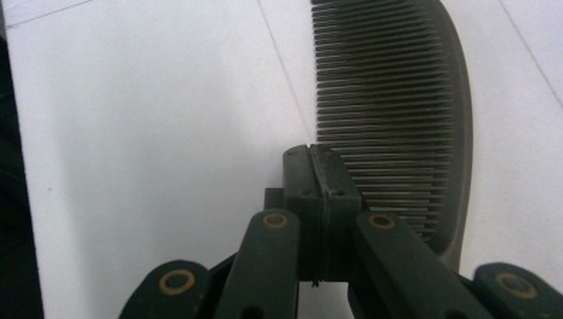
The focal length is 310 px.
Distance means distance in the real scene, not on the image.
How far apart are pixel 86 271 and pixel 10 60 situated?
0.095 metres

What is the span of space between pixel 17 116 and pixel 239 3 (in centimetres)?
10.2

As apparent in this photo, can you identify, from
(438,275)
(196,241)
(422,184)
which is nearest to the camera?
(438,275)

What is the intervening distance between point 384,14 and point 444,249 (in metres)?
0.090

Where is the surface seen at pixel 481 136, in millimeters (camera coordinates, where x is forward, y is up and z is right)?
(113, 9, 74)

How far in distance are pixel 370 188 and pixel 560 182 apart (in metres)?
0.074

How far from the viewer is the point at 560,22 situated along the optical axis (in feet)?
0.396

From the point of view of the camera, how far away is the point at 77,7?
13.3cm

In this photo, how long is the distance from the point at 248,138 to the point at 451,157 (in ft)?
0.230

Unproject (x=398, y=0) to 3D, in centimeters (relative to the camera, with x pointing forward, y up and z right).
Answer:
(12.2, 6.3, 4.7)

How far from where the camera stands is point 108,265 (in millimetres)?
110

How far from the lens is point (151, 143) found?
0.119 metres

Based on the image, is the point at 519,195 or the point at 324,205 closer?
the point at 324,205

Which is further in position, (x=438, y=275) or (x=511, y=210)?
(x=511, y=210)

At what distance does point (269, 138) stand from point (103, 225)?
6.9 cm

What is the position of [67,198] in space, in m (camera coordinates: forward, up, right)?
(0.116, -0.015, -0.081)

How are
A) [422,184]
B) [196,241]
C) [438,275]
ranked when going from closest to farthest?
[438,275] < [422,184] < [196,241]

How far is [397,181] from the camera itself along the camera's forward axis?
0.091 meters

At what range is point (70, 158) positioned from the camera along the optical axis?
11.9 cm

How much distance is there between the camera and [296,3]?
12.8 centimetres

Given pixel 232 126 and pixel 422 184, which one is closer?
pixel 422 184

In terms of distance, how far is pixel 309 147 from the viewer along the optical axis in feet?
0.367

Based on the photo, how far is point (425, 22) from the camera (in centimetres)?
11.8
